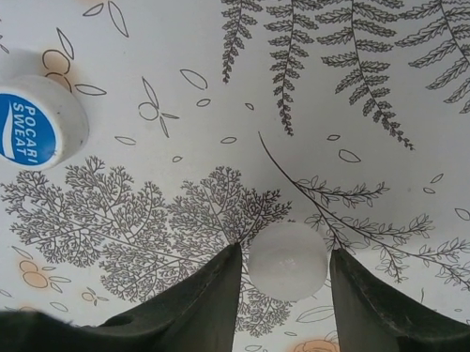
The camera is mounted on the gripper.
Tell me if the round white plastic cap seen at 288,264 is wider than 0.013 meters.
Yes

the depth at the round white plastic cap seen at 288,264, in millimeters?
139 millimeters

